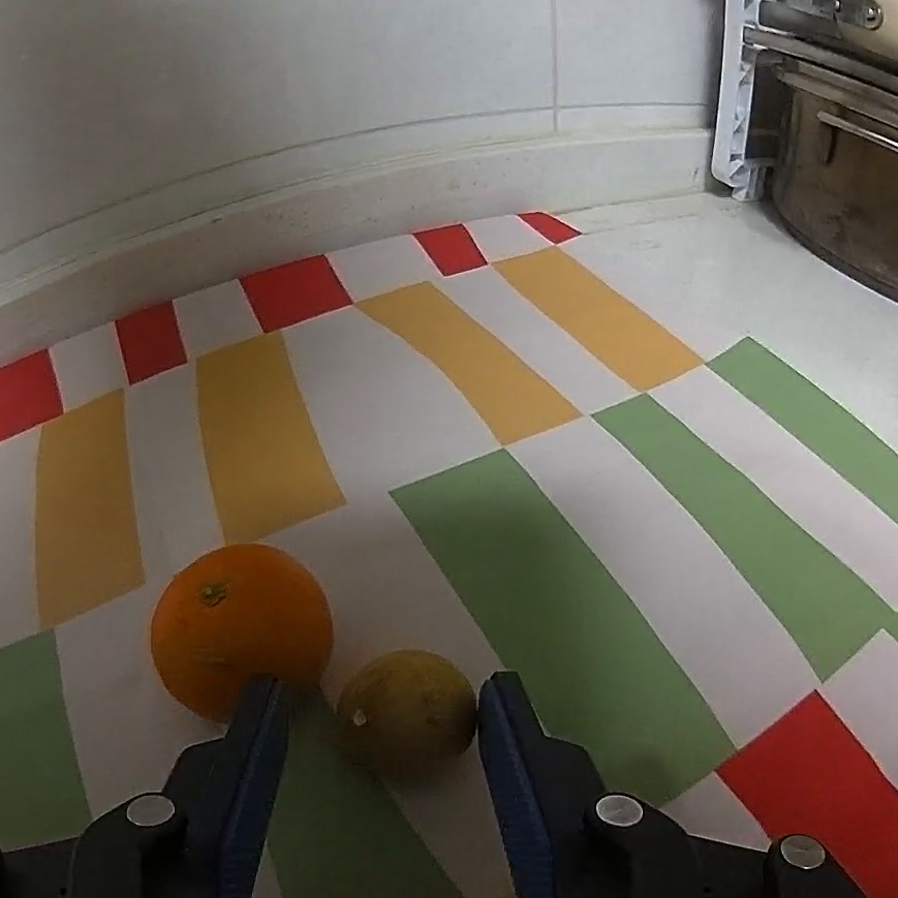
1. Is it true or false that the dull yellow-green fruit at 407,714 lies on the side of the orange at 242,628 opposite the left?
true
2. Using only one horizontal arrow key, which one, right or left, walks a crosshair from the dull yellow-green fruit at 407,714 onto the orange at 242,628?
left
